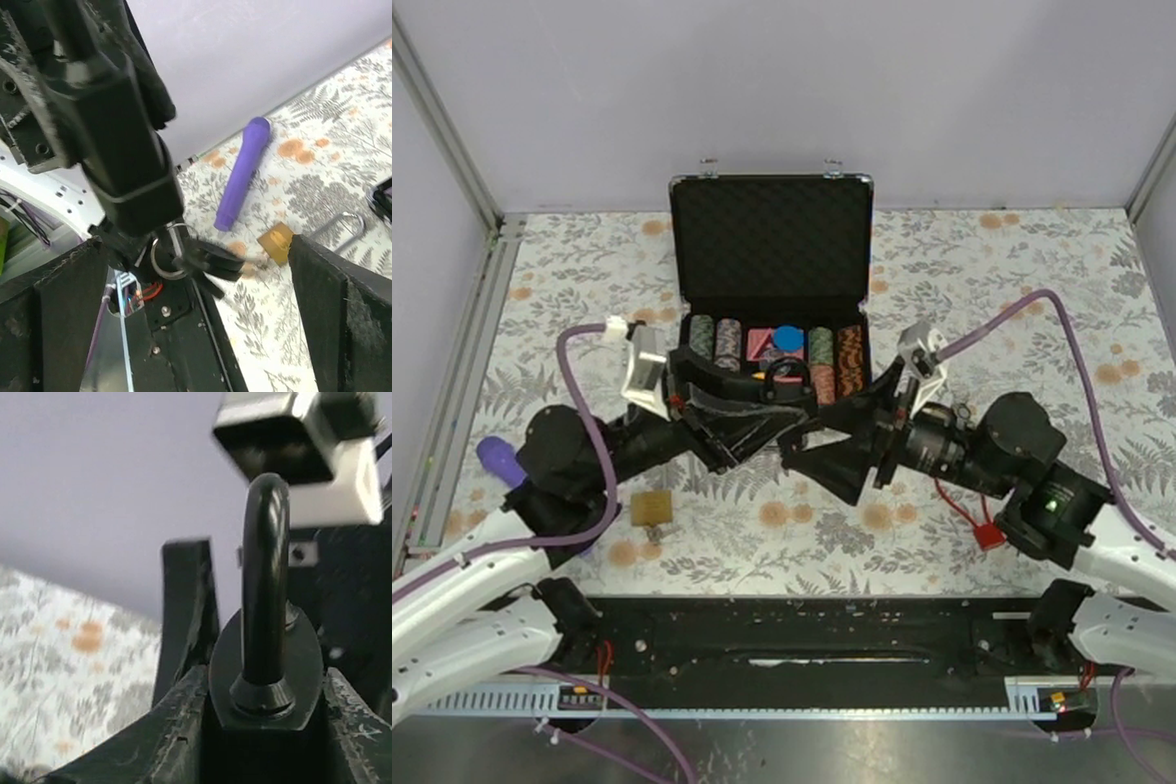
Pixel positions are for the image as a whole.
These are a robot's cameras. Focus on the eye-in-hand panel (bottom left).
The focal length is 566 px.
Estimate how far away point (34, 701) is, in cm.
64.2
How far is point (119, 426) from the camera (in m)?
0.776
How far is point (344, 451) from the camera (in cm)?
22.2
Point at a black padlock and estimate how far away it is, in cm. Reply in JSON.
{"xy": [265, 760], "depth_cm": 11.1}
